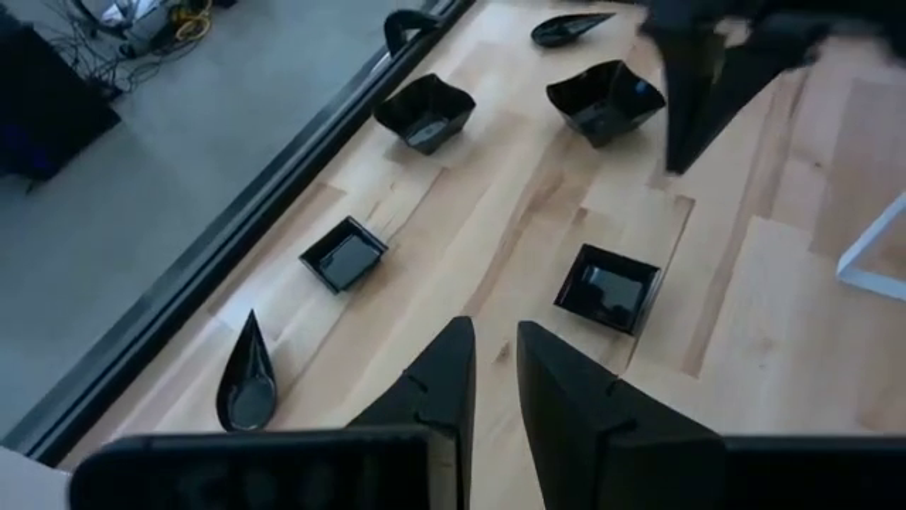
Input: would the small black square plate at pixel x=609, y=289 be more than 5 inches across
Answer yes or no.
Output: no
